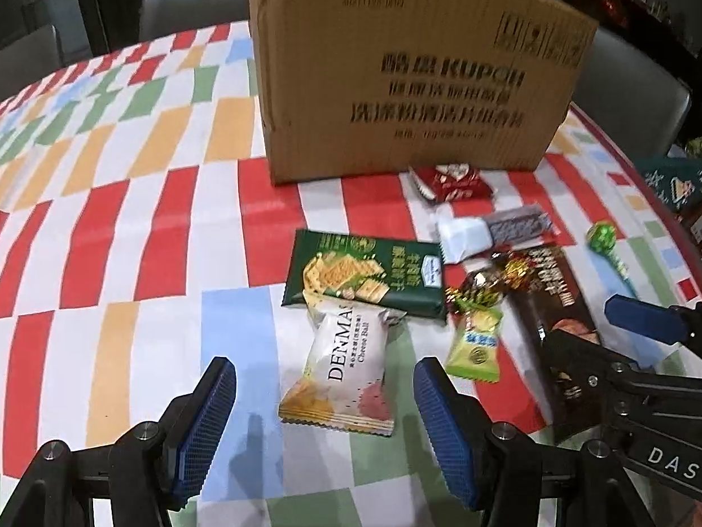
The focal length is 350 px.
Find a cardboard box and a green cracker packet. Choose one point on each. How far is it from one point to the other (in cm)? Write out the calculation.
Cardboard box: pixel (389, 65), depth ~ 16.5 cm
Green cracker packet: pixel (395, 274), depth ~ 17.8 cm
Difference in the image plane ~ 11.6 cm
Depth difference = 17.8 - 16.5 = 1.3 cm
Straight-line distance = sqrt(difference in the image plane**2 + depth difference**2) = sqrt(11.6**2 + 1.3**2) = 11.7 cm
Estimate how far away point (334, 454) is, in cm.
14.0
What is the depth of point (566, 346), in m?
0.124
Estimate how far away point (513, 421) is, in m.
0.146
